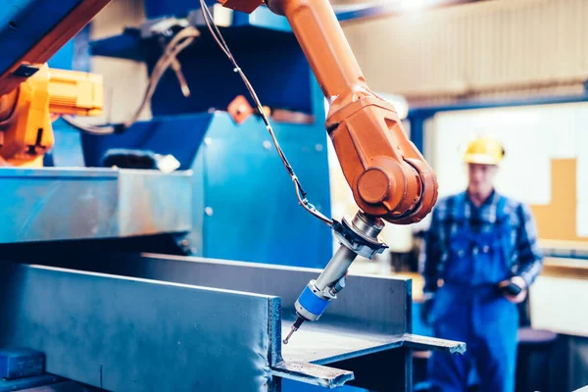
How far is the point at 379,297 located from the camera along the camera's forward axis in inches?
53.9

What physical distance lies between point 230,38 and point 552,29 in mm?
3290

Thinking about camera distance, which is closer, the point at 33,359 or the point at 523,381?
the point at 33,359

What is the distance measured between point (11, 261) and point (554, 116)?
342 cm

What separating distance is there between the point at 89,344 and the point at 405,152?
28.9 inches

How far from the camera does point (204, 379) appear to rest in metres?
1.15

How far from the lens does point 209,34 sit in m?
2.46

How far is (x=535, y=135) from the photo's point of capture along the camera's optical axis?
4.32 meters

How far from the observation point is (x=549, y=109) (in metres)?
4.21

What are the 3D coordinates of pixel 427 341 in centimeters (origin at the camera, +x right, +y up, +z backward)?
(25, -27, -128)

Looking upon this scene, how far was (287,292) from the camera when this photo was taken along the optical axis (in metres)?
1.54

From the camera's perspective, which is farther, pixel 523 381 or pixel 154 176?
pixel 523 381

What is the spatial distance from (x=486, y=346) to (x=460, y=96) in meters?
3.10

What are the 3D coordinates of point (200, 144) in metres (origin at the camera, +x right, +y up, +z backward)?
(-0.28, 0.15, -2.05)

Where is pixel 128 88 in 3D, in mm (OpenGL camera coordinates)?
(-1240, 806, -5152)

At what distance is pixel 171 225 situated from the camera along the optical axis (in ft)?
5.94

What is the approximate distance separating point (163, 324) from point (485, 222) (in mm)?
2004

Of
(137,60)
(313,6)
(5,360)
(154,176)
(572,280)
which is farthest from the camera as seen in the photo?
(572,280)

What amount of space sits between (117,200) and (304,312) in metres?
0.70

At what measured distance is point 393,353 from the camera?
1.35 m

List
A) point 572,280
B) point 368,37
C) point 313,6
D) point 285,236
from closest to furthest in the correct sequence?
point 313,6 < point 285,236 < point 572,280 < point 368,37

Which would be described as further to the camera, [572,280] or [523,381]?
[572,280]

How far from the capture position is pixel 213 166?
6.75 feet
